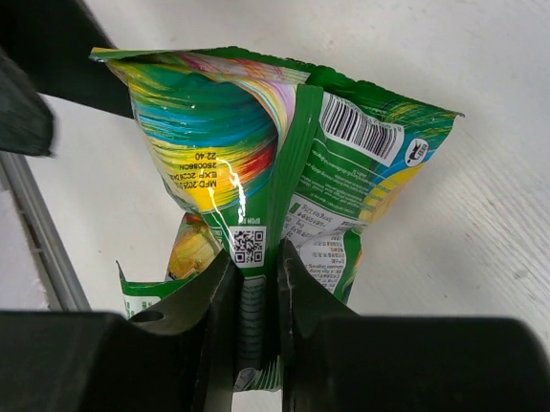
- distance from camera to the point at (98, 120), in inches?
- 13.5 inches
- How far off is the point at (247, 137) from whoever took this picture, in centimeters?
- 11.5 centimeters
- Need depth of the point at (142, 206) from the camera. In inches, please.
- 12.2 inches
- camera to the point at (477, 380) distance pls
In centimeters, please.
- 3.0 centimeters
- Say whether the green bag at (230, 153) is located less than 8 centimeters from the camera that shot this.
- No
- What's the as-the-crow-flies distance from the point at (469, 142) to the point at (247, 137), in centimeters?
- 15.1 centimeters
